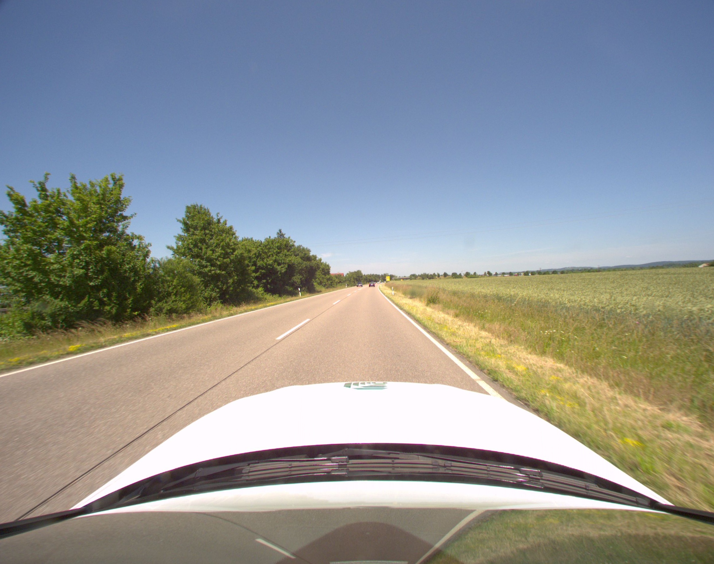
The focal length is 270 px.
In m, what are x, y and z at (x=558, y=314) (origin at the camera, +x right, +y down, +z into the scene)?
(7.76, 1.34, 10.57)

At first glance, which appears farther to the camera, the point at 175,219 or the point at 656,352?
the point at 175,219

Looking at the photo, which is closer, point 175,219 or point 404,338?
point 404,338

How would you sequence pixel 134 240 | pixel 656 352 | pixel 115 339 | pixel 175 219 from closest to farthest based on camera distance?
pixel 656 352, pixel 115 339, pixel 134 240, pixel 175 219

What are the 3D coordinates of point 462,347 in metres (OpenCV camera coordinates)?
(2.16, 1.43, 5.76)

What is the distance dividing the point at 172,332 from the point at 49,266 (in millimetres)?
5519

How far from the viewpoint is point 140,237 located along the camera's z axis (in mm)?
13208

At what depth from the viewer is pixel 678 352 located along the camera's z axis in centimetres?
568

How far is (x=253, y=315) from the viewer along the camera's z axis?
13.4 meters

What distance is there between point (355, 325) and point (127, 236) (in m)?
11.9

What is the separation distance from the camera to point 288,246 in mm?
32283

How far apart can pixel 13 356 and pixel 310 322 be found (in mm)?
7715

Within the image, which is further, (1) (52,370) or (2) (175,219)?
(2) (175,219)

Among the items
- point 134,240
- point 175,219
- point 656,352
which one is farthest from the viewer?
point 175,219

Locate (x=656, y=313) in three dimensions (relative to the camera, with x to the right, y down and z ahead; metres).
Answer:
(8.15, 0.89, 7.40)

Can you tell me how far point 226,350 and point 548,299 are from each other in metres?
12.7

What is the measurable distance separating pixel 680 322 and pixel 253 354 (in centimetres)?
1060

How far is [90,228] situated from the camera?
1061 cm

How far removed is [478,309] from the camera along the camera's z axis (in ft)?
42.3

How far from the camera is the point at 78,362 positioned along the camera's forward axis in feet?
18.1

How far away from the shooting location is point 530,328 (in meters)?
8.94

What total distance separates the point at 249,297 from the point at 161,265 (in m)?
11.2

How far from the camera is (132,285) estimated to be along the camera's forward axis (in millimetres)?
12198
